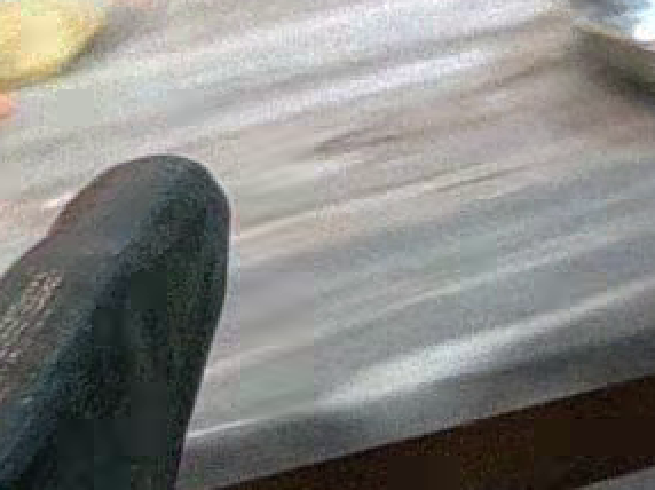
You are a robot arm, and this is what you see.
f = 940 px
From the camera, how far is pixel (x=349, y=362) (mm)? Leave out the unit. 218
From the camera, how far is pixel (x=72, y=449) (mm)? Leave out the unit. 68
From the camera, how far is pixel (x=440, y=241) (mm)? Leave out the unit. 252
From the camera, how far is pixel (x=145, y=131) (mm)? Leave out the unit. 345
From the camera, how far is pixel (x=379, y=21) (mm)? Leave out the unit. 407
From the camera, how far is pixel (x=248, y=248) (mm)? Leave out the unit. 265
